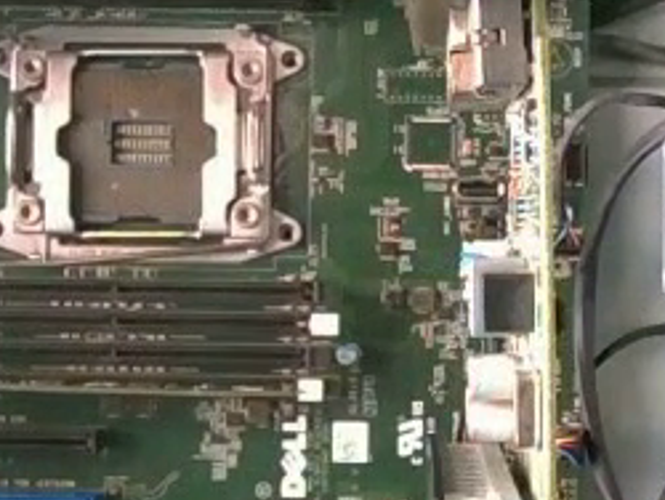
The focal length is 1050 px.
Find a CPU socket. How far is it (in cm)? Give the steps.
Position in the image: (139, 126)
Endpoints: (9, 144), (272, 144)
Apparent span = 272 − 9 = 263 px
Real span ≈ 8.4 cm
Distance from the camera = focal length × real span / apparent span = 1050 × 8.4 / 263 = 33.5 cm
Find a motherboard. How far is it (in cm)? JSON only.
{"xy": [115, 259], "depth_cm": 33.2}
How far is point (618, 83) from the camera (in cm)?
35.2
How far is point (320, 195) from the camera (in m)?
0.337
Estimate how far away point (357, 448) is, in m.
0.335
